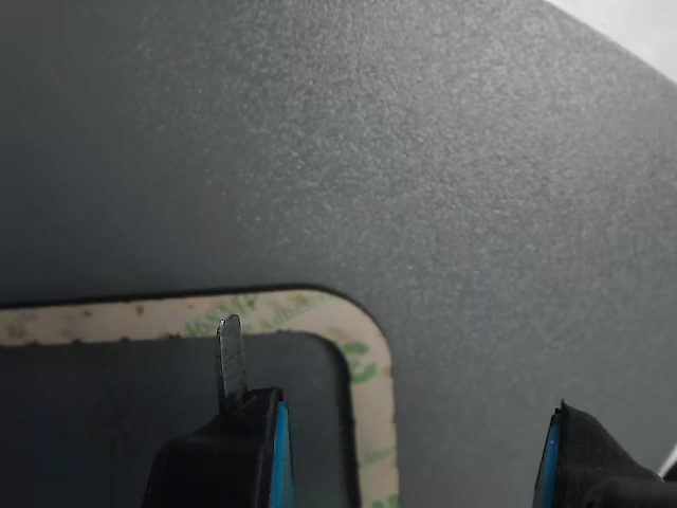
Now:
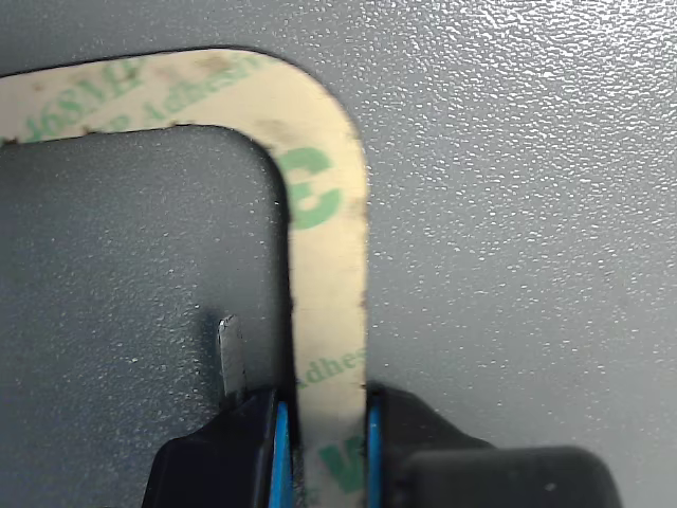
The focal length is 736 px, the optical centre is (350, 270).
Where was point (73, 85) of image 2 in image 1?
[214, 307]
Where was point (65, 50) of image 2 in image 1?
[202, 283]
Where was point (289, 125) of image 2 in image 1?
[345, 329]
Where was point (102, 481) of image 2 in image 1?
out of view
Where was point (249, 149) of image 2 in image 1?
[321, 341]
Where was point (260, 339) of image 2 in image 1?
[332, 444]
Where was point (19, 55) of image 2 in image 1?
[170, 284]
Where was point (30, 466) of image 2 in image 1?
out of view
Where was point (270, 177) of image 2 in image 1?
[334, 355]
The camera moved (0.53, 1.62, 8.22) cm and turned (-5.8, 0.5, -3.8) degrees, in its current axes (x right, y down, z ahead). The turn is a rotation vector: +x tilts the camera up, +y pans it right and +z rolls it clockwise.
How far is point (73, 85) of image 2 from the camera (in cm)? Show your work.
Match in image 1: (214, 307)
Lens distortion: too large to triangulate
Depth by eye ≈ 9.6 cm
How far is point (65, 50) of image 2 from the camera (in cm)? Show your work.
Match in image 1: (202, 283)
Lens distortion: too large to triangulate
Depth by eye ≈ 9.9 cm
